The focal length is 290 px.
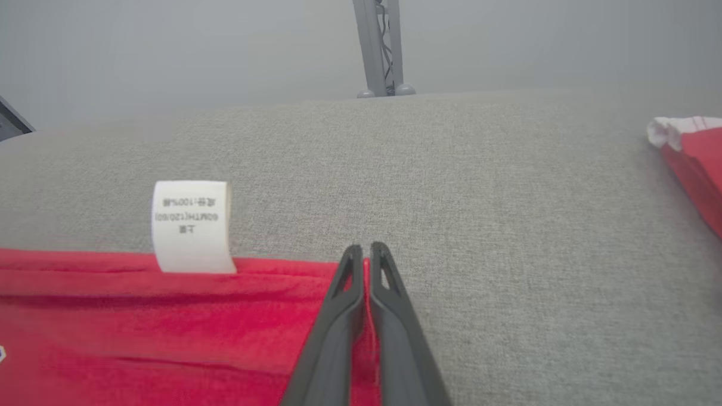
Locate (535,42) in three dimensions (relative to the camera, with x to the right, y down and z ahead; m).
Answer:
(0.280, -0.258, 0.462)

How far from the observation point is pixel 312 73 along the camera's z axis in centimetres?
57.2

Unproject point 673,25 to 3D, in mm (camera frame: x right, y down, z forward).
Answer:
(449, -255, 390)

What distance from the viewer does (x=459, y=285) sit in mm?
142

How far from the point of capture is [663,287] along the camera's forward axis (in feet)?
0.41

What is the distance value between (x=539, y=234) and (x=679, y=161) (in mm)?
102

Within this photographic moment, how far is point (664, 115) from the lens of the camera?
21.4cm

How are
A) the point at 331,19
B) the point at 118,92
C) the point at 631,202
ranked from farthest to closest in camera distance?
1. the point at 118,92
2. the point at 331,19
3. the point at 631,202

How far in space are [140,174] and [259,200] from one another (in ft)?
0.47

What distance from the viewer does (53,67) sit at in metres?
0.63

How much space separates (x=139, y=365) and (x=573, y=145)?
27.9 cm

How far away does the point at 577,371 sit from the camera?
0.11 m

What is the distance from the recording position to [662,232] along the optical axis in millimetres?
144

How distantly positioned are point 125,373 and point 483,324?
6.15 inches

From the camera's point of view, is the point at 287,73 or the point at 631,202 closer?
the point at 631,202

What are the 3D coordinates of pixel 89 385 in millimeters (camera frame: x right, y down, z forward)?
(-117, 79, 121)

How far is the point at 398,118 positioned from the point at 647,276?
0.663 ft

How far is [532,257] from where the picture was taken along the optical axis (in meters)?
0.15

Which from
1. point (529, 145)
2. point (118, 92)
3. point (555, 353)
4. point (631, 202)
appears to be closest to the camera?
point (555, 353)

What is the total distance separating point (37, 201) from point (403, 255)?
35.9cm

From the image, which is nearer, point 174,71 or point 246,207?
point 246,207

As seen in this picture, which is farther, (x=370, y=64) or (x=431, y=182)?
(x=370, y=64)

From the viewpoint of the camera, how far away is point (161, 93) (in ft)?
2.14
